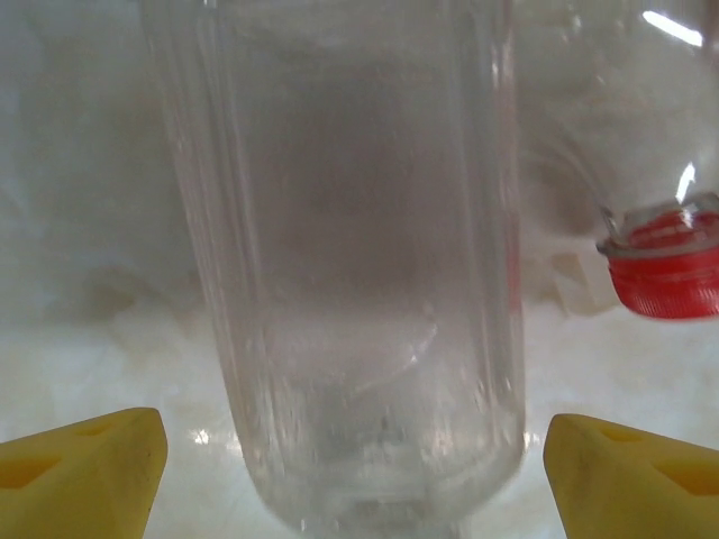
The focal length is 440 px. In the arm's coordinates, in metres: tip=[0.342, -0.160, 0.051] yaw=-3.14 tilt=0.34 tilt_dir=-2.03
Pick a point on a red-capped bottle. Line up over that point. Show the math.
Red-capped bottle: at (663, 264)
Spot straight below the gripper: (334, 367)
Offset right in the picture ≈ 0.066 m
Offset up in the picture ≈ 0.036 m
Picture right, in the arm's axes = (cos(yaw), sin(yaw)) = (cos(-3.14), sin(-3.14)) = (-1.000, -0.002)
Picture up, in the arm's axes = (-sin(yaw), cos(yaw)) = (0.002, -1.000)
Move = offset right * picture right + offset up * picture up = 0.066 * (-1.000, -0.002) + 0.036 * (0.002, -1.000) = (-0.066, -0.036) m
Target = tip + move = (0.342, -0.160) + (-0.066, -0.036) = (0.276, -0.196) m
Length of the move = sqrt((-0.066)^2 + (-0.036)^2) = 0.075 m
Lined up before the move (within 0.02 m)? 0.075 >= 0.02, so no
